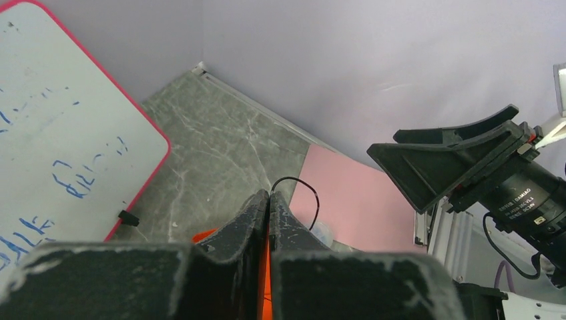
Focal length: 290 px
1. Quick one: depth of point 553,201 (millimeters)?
229 millimeters
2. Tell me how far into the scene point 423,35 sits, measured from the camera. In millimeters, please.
478 millimeters
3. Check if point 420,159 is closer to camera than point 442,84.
yes
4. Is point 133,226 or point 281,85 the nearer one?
point 133,226
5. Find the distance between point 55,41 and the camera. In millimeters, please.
393 millimeters
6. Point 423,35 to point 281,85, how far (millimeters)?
328 millimeters
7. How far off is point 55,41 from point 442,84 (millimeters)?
616 millimeters
